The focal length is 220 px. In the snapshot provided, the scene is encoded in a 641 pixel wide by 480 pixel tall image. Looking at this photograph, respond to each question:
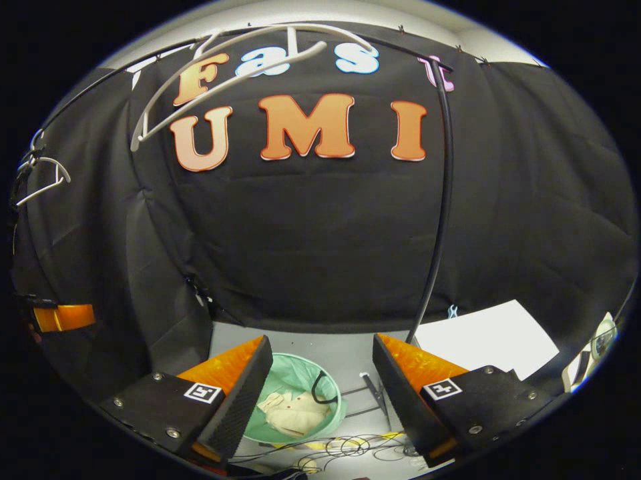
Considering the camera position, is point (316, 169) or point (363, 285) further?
point (363, 285)

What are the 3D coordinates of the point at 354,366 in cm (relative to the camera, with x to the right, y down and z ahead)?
(19.8, 81.2, 100.1)

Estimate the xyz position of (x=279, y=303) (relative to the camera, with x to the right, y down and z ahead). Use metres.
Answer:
(-0.233, 0.406, 1.148)

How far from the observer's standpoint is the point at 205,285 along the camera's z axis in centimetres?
115.4

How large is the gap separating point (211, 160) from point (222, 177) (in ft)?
0.328

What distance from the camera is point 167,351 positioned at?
30.04 inches

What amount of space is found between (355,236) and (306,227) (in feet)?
0.715

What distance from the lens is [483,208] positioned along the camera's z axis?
0.854 metres

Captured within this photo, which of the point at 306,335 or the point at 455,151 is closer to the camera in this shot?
the point at 455,151

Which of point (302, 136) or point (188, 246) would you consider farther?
point (188, 246)

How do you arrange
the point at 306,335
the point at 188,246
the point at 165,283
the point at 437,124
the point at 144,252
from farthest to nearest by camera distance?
1. the point at 306,335
2. the point at 188,246
3. the point at 165,283
4. the point at 144,252
5. the point at 437,124

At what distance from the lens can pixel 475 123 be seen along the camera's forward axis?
67.1 cm

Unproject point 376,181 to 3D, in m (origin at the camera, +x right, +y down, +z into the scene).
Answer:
(0.228, -0.274, 0.822)

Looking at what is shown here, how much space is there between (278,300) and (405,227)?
31.44 inches

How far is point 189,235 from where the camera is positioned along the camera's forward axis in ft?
3.296

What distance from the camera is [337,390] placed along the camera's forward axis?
431 millimetres

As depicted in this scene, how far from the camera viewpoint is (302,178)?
32.25 inches

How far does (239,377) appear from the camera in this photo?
3.23 inches

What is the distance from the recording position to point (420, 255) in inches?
38.31

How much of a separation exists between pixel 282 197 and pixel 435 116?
805 millimetres

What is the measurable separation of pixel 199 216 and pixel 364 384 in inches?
51.60

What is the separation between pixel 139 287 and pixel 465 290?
183.2 centimetres

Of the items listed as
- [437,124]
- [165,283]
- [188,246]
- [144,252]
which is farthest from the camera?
[188,246]
